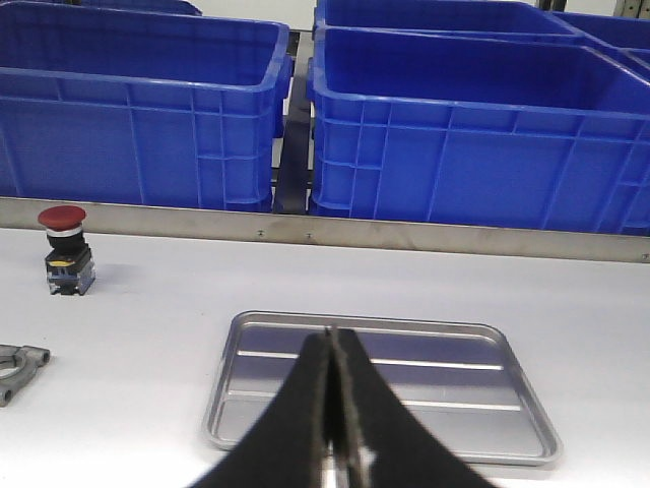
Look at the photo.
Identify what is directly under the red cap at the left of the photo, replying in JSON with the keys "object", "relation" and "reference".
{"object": "black body with a pale band", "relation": "under", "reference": "red cap"}

The gripper needs to line up with the tray at pixel (447, 386); what side-to-side move does that take?
About 92 mm to the right.

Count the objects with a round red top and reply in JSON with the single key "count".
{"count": 1}

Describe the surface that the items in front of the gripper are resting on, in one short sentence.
The items are resting on a flat white tabletop.

